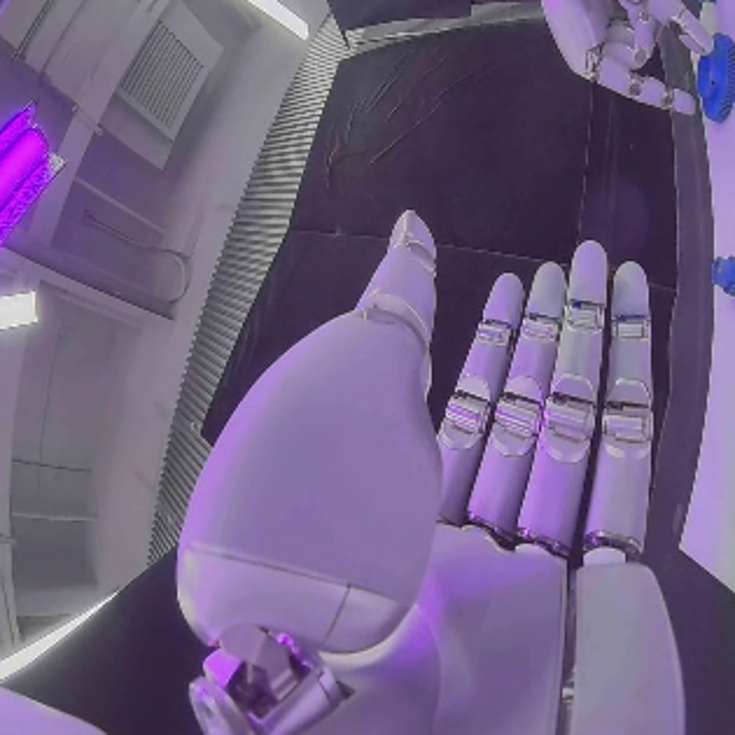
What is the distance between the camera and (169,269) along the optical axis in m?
1.600

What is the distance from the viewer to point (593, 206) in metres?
0.600

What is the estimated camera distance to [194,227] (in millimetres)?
1562

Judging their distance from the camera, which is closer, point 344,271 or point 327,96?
point 344,271

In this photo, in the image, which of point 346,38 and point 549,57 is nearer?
point 549,57

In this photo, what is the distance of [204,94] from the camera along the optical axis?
1.611 metres

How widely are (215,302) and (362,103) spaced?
3.223 feet

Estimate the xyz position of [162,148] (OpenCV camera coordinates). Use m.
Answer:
(-1.298, -1.049, 1.549)

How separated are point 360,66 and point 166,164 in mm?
1309

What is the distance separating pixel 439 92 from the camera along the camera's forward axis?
904 mm

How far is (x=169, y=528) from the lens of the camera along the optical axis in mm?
1360

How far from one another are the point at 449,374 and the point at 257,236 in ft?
3.314

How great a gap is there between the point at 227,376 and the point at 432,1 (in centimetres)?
145.4

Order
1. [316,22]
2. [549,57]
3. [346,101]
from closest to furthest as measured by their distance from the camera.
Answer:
[549,57]
[346,101]
[316,22]

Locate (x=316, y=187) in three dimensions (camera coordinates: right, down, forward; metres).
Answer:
(-0.211, -0.561, 1.156)

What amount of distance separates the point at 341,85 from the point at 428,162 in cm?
66.0

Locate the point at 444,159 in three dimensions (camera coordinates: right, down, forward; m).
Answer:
(0.228, -0.508, 0.860)

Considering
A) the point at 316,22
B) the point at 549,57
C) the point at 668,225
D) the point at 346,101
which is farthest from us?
the point at 316,22

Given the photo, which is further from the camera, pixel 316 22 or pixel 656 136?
pixel 316 22

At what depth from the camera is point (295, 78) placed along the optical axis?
1.462 metres

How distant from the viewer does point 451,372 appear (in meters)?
0.765

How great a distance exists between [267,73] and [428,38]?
1.132m

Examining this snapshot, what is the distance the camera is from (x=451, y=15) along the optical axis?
907 millimetres
